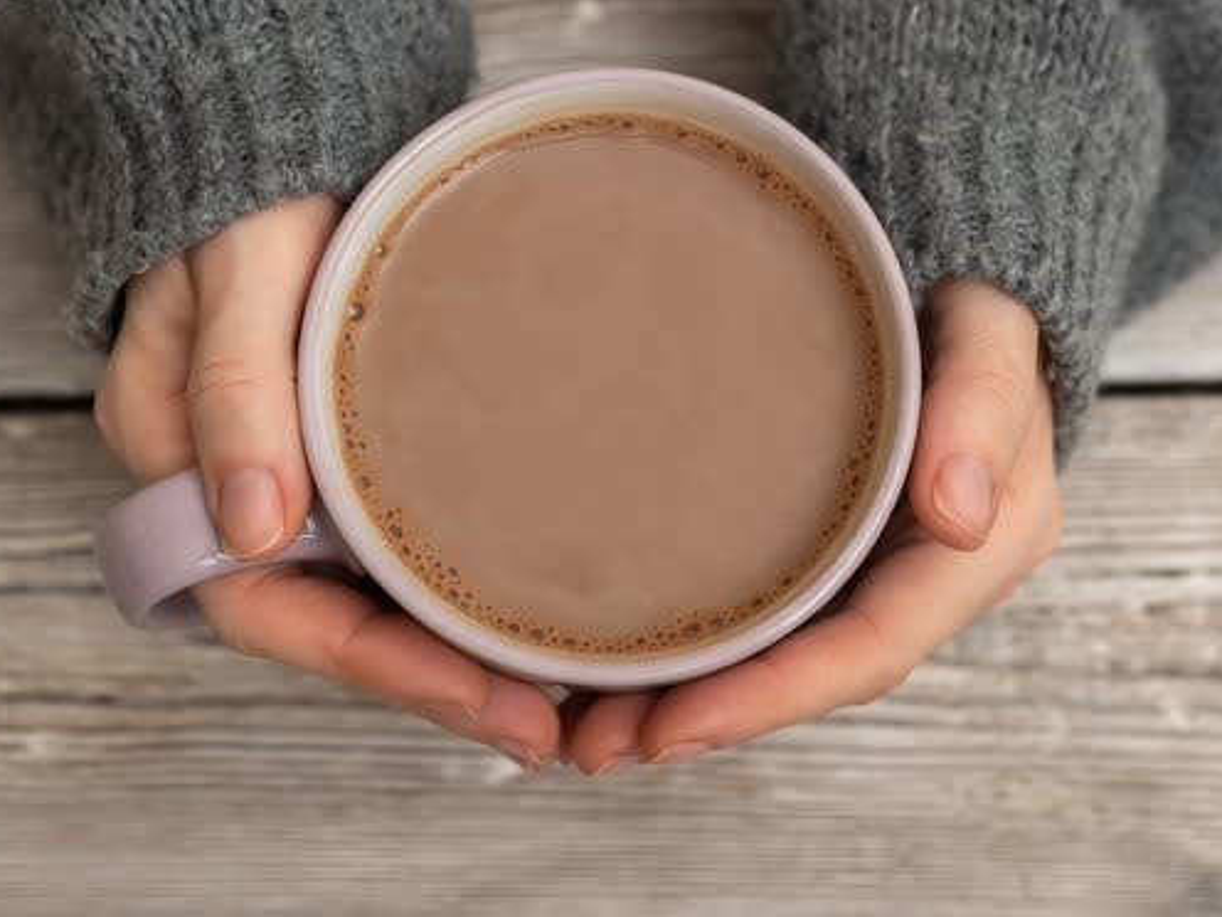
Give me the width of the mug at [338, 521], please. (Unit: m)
0.085
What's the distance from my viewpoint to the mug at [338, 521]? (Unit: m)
0.325
